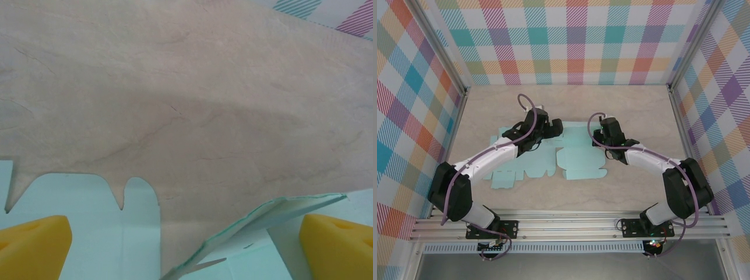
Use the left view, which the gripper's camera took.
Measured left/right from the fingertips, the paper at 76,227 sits 10.5 centimeters to the left.
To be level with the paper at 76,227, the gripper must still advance 9.4 centimeters.
